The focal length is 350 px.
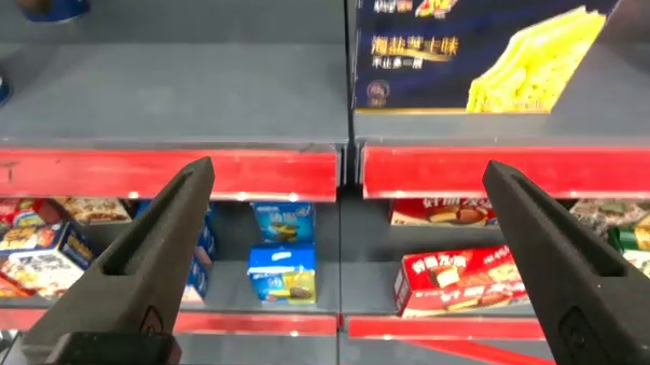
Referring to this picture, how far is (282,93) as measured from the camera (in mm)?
274

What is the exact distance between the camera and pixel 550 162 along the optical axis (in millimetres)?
242

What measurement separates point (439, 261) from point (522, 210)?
407 mm

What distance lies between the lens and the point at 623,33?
1.040 feet

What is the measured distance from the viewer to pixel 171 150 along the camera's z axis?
0.824ft

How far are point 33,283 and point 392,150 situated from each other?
0.563 metres

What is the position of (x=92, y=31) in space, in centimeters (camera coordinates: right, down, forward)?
(-22.6, -14.7, 34.2)

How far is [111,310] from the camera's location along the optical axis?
0.223ft

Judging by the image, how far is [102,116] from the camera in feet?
0.869

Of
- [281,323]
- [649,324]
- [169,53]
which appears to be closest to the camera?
[649,324]

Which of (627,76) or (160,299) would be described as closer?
(160,299)

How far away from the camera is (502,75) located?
0.235 meters

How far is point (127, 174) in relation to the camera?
0.834 feet

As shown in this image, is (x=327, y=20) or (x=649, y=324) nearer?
(x=649, y=324)

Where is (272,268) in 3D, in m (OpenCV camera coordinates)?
(-0.069, 0.113, 0.464)

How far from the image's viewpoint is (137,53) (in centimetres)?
31.6

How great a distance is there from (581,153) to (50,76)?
420 millimetres

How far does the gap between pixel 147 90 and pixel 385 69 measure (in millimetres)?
189

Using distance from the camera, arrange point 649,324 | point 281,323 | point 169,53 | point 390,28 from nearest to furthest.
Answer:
point 649,324, point 390,28, point 169,53, point 281,323

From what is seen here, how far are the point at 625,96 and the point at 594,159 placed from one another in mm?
72

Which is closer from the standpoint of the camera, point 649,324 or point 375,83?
point 649,324

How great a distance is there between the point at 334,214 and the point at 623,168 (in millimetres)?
446

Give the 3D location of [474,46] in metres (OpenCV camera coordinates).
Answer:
(0.094, -0.085, 0.219)
